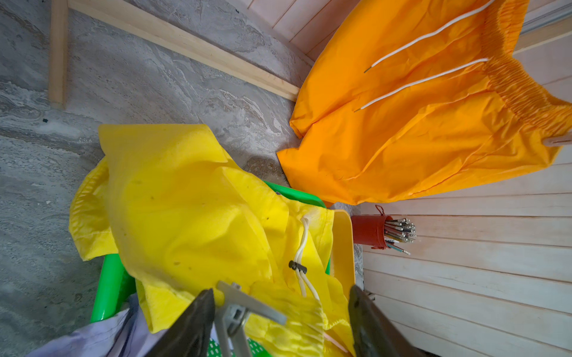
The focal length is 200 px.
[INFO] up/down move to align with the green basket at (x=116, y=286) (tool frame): 8.8 centimetres down
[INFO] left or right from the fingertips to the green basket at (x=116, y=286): left
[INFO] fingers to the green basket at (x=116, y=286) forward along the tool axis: 7.2 centimetres
